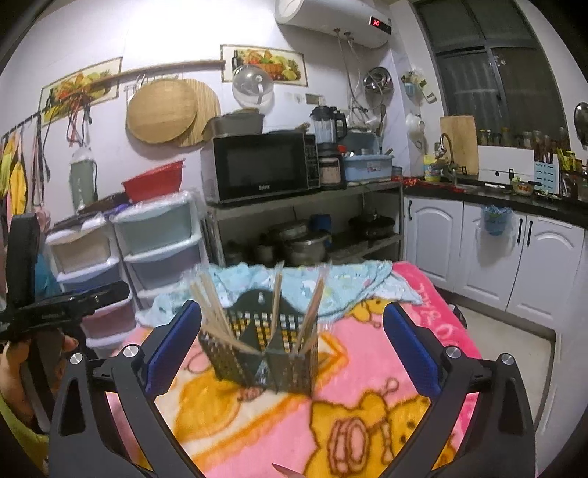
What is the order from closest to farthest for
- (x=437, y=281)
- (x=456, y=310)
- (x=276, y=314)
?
(x=276, y=314), (x=456, y=310), (x=437, y=281)

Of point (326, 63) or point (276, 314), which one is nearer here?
point (276, 314)

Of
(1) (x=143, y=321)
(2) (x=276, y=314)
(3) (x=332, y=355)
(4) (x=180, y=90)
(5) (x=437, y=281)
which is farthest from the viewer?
(5) (x=437, y=281)

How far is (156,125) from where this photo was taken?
85.2cm

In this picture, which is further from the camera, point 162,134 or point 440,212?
point 440,212

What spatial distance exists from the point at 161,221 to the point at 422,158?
6.112 ft

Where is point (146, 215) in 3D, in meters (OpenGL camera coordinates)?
(-0.511, 0.090, -0.670)

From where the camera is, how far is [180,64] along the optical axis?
82.2 cm

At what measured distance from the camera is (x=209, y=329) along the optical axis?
0.856 ft

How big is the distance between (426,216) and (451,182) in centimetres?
45.2

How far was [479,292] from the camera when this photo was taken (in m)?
0.971

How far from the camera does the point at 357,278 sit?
0.603 metres

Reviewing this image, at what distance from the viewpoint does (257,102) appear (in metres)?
1.065

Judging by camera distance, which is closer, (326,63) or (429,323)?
(429,323)

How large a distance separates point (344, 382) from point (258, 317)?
0.182 metres

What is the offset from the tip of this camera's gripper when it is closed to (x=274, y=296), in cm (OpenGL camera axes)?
(-2.6, -4.3, -19.2)

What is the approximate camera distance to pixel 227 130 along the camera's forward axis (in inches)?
30.44

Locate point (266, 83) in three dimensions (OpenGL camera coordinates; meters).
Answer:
(-0.139, 0.882, -1.031)

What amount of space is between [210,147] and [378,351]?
867mm

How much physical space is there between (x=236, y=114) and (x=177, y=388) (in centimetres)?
87.2

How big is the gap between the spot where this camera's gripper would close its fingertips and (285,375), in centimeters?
22.5

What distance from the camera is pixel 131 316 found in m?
0.750

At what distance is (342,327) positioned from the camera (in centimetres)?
45.0

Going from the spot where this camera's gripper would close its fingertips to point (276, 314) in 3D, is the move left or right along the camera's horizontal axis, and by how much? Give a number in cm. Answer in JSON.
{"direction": "left", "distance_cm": 2.3}

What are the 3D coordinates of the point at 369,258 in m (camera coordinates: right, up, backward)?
(0.518, -0.112, -1.437)

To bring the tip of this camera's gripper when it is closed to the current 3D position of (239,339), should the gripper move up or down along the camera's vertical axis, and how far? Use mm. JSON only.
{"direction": "down", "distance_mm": 110}

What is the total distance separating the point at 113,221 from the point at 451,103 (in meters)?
2.362
